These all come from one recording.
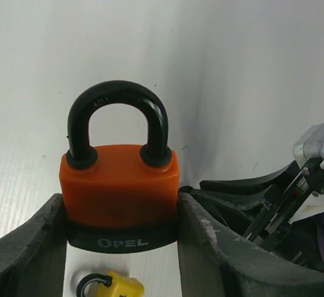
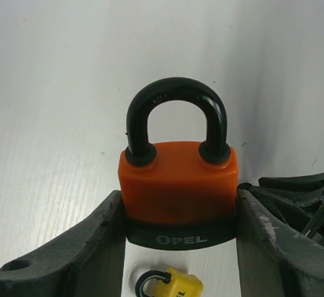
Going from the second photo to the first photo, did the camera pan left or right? Right.
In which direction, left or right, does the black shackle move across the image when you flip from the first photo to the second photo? Right.
